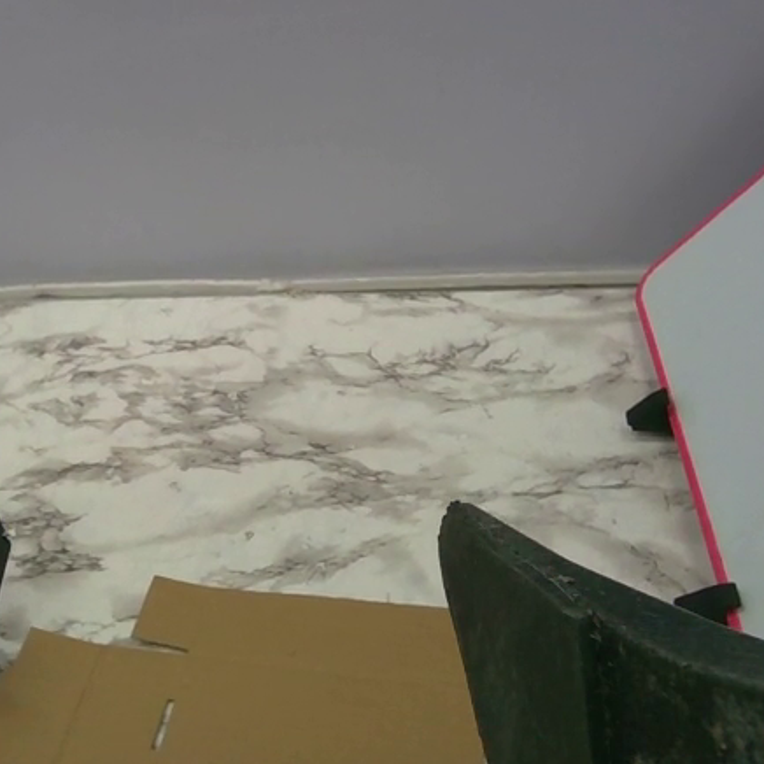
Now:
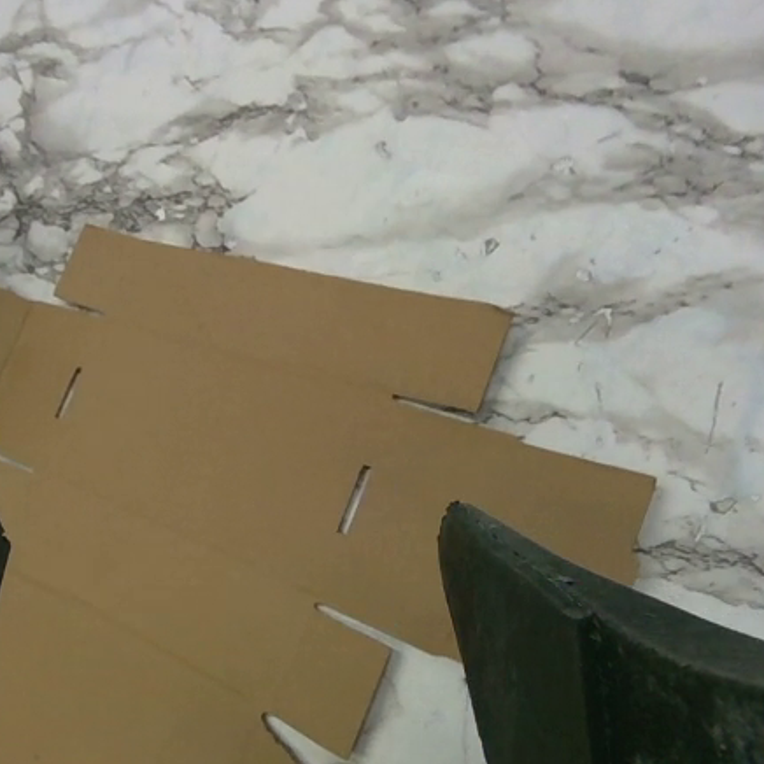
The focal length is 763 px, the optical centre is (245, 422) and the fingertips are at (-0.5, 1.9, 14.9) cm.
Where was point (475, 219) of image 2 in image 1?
[238, 521]
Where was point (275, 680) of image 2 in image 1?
out of view
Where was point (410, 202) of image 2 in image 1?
[195, 514]
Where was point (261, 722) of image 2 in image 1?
out of view
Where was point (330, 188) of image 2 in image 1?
[141, 509]
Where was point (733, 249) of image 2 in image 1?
[381, 526]
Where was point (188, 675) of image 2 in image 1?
out of view
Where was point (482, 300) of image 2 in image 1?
[248, 566]
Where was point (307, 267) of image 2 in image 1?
[129, 557]
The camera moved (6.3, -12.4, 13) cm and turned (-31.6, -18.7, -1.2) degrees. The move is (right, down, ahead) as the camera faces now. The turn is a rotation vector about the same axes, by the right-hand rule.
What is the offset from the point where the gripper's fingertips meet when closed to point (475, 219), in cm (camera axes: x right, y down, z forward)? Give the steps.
Match in image 1: (238, 521)
Lens distortion: small
Without the rotation = (238, 521) rotated by (31.6, 18.7, 1.2) degrees = (516, 70)
Shift in y = 70 - 219 = -149 px
Pixels from centre = 70 - 422 = -352 px
Depth = (focal length * move down - pixels from centre * move ahead) / shift = (763 * (-12.4) - (-352) * 13) / (-149) = (-9461.2 - (-4576)) / (-149) = -4885.2 / (-149) = 32.8 cm
Right of the camera = (x - centre x) * depth / focal length = (475 - 245) * 32.8 / 763 = 9.9 cm
Down from the camera = (y - centre y) * depth / focal length = (219 - 422) * 32.8 / 763 = -8.7 cm
Offset = (right, down, depth) - fingertips = (9.9, -8.7, 32.8) - (-0.5, 1.9, 14.9) = (10.4, -10.6, 17.9) cm
Between the fingers? no
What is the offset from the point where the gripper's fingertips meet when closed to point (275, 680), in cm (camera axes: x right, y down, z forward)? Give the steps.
Match in image 1: out of view, so can't triangulate
Depth ~ 31.0 cm
Right of the camera = (x - centre x) * depth / focal length = (275 - 245) * 31.0 / 763 = 1.2 cm
Down from the camera = (y - centre y) * depth / focal length = (680 - 422) * 31.0 / 763 = 10.5 cm
Offset = (right, down, depth) - fingertips = (1.2, 10.5, 31.0) - (-0.5, 1.9, 14.9) = (1.7, 8.6, 16.1) cm
Between the fingers? no
